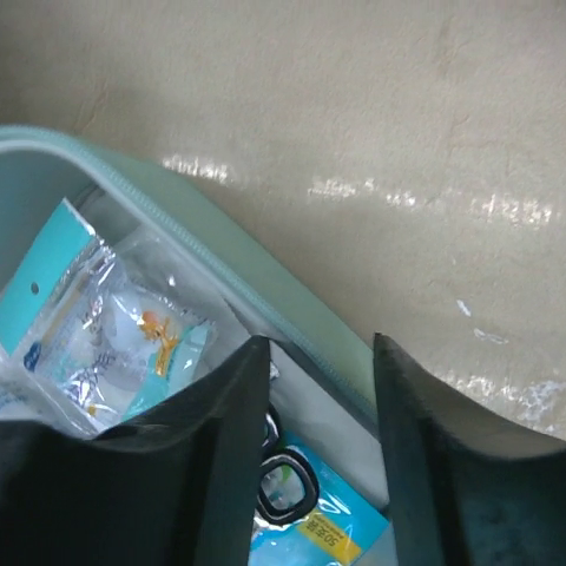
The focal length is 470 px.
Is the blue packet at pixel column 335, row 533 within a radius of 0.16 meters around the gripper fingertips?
yep
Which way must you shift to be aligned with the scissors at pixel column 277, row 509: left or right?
It's left for the scissors at pixel column 277, row 509.
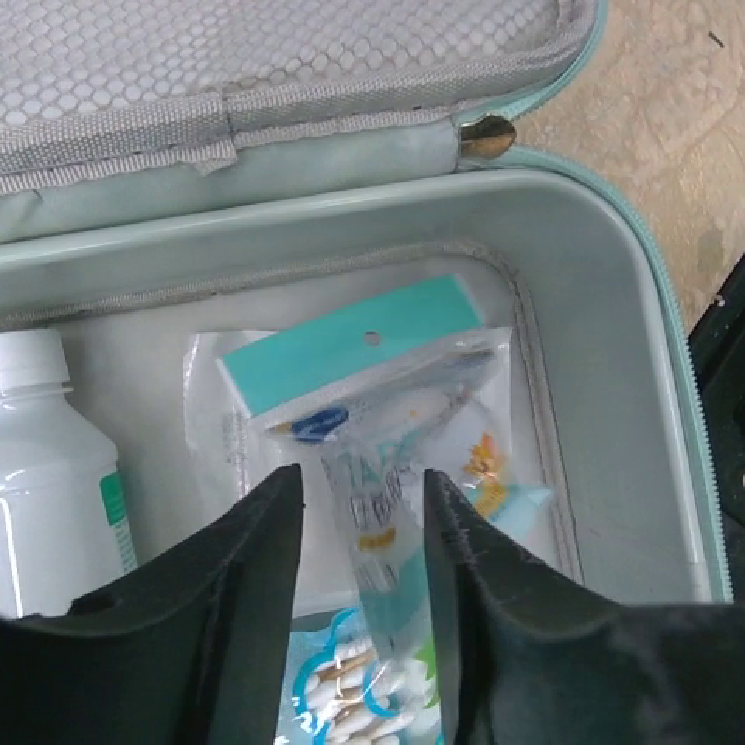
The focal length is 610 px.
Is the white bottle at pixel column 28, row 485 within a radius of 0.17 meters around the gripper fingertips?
yep
